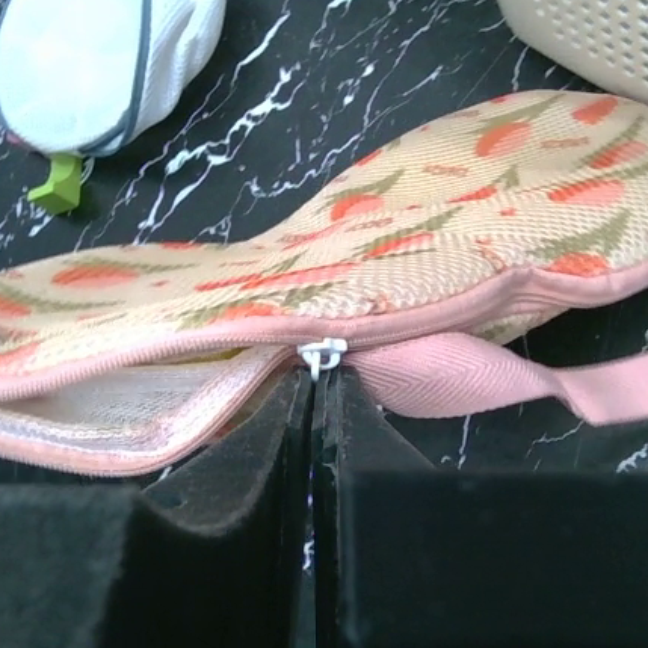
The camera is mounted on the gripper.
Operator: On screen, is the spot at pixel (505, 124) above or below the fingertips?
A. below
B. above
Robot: B. above
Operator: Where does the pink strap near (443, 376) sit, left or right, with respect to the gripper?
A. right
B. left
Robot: A. right
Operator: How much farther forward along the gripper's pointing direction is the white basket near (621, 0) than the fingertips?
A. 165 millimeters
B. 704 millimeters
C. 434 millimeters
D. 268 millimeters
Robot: A. 165 millimeters
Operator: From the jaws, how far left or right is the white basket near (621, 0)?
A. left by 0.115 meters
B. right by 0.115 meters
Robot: B. right by 0.115 meters
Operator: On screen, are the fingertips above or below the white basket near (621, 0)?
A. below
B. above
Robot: A. below
